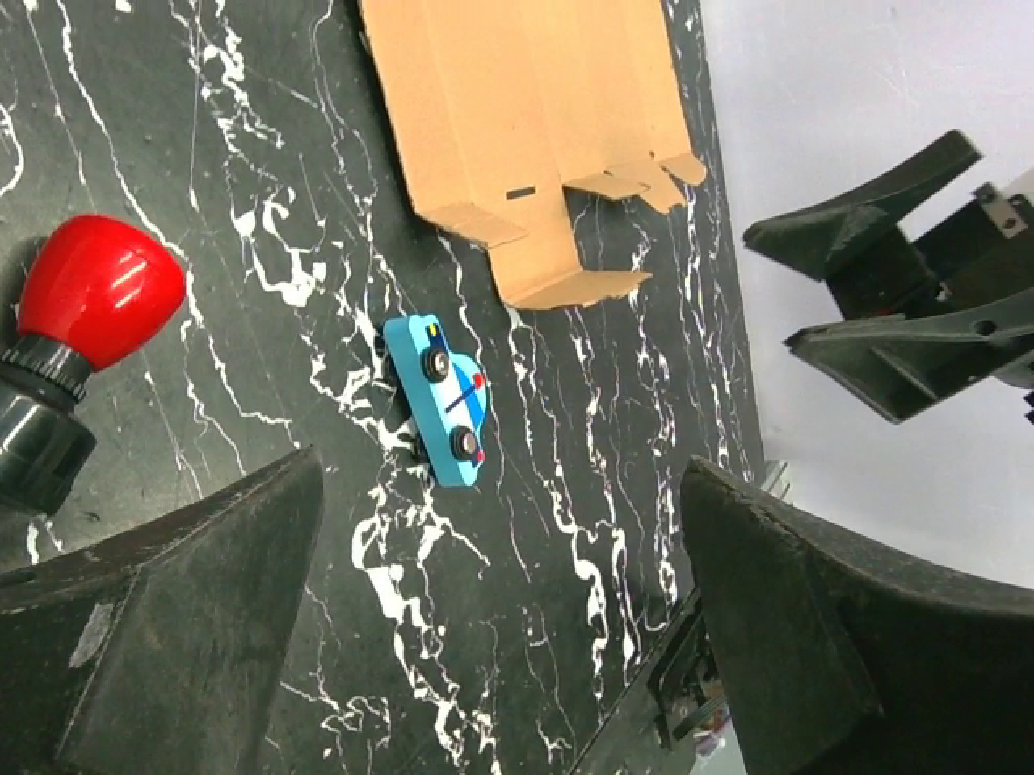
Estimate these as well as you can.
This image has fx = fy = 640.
Q1. First claim: the toy car at (443, 380) is not nearer the camera than the red knob at (105, 286). Second claim: the red knob at (105, 286) is not nearer the camera than the toy car at (443, 380). Which is mistaken, the first claim or the second claim?
A1. The second claim

Q2. Wiping the photo from its right edge toward its left edge, which gets reached sooner, the toy car at (443, 380) or the red knob at (105, 286)?
A2. The toy car

Q3. If the photo is flipped horizontally, on which side of the red knob at (105, 286) would the toy car at (443, 380) appear: right or left?
A3. Left

